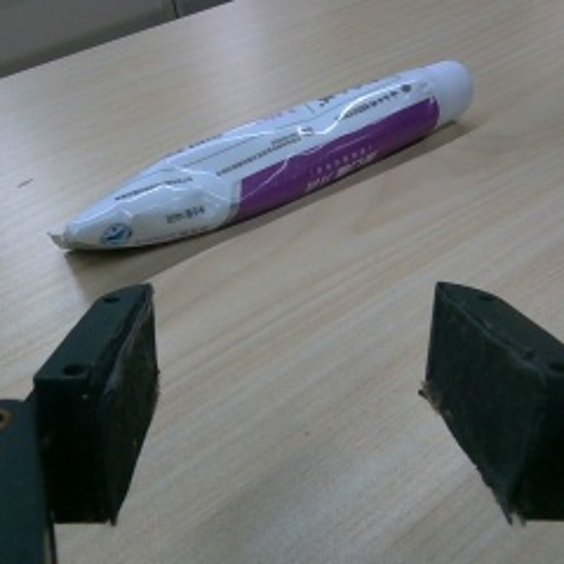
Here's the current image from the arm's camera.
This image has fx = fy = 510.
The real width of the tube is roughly 3.5 cm.
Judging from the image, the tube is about 19.1 cm long.
